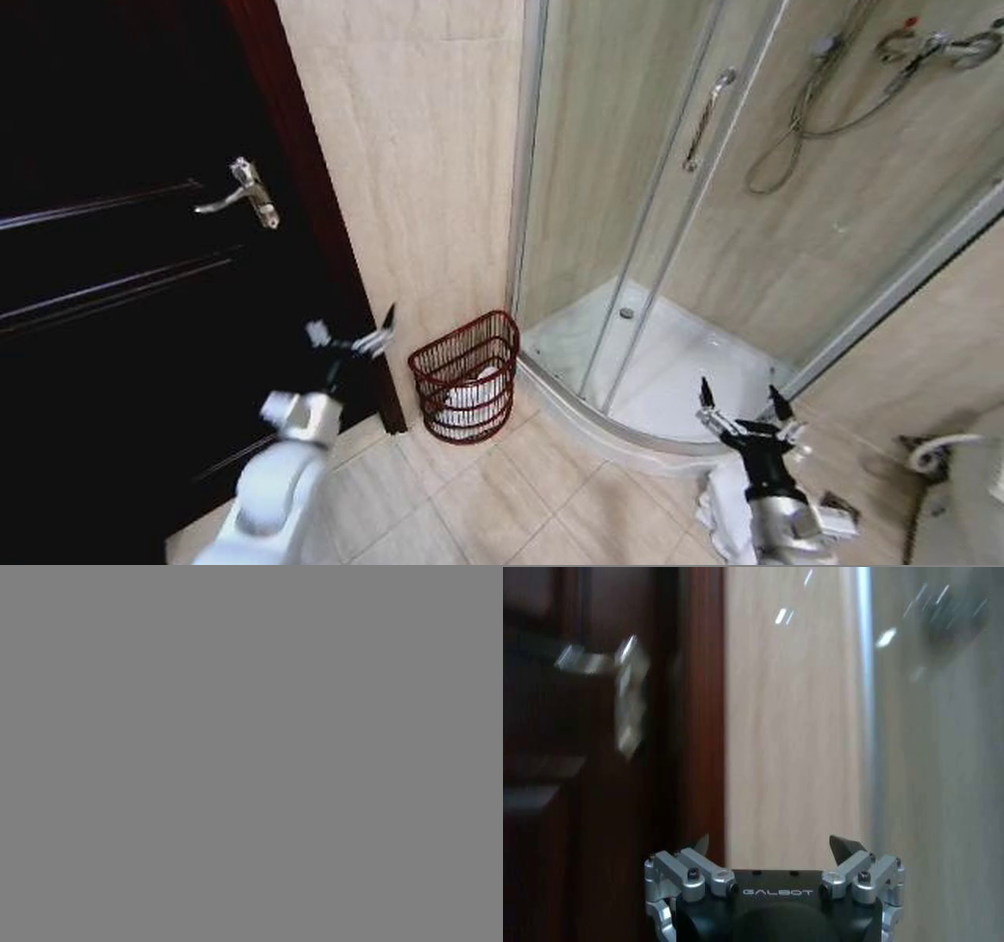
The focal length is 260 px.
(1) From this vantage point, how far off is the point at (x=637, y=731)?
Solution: 43.0 centimetres
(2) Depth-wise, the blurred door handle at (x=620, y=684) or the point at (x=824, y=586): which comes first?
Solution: The blurred door handle at (x=620, y=684)
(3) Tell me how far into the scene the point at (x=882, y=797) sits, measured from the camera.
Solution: 71.7 centimetres
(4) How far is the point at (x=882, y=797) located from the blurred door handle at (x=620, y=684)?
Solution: 67.4 centimetres
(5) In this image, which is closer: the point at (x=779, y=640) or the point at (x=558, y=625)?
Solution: The point at (x=558, y=625)
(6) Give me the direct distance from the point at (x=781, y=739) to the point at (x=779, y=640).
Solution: 16.1 centimetres
